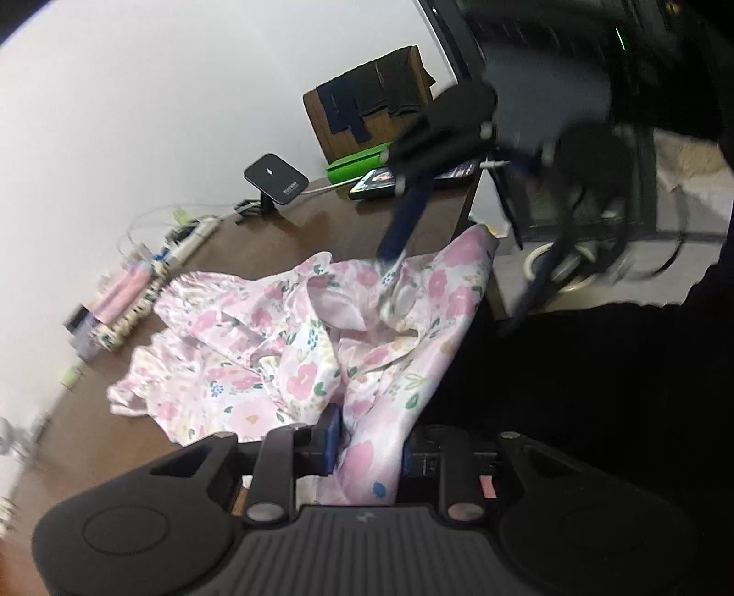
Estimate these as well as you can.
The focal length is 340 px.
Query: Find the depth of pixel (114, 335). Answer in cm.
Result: 42.9 cm.
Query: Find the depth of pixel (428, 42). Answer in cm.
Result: 79.6 cm.
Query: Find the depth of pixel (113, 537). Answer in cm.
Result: 4.0 cm.
